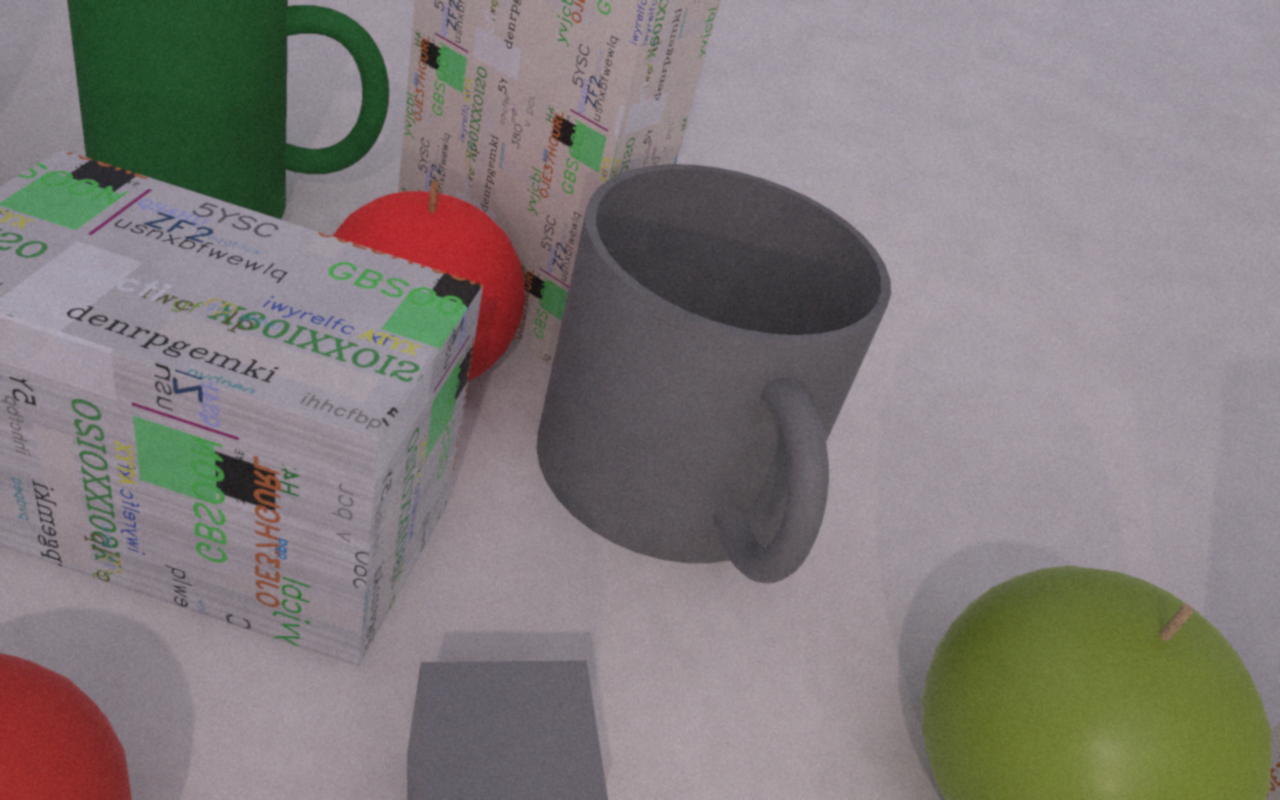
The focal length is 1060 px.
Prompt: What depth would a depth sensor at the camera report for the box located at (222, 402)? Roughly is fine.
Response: About 23 centimetres from the camera.

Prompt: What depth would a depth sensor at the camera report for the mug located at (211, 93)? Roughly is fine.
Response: About 36 centimetres from the camera.

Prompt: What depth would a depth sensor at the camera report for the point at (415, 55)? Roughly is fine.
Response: About 36 centimetres from the camera.

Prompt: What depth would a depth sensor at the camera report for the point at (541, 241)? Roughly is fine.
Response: About 36 centimetres from the camera.

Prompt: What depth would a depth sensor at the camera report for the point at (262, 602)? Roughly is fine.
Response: About 27 centimetres from the camera.

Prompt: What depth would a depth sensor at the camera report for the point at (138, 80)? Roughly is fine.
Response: About 35 centimetres from the camera.

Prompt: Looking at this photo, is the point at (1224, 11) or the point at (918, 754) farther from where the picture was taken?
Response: The point at (1224, 11), it's more distant.

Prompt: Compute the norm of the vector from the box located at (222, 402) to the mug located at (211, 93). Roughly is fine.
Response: Just about 17 centimetres.

